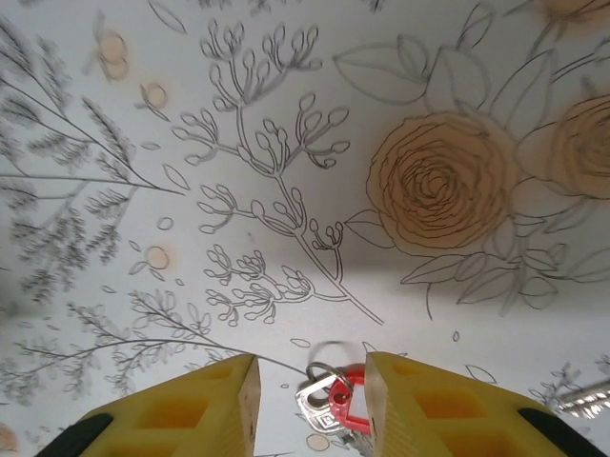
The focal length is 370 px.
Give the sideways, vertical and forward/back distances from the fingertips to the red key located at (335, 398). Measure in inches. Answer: Right by 0.3 in, down by 1.4 in and forward by 0.9 in
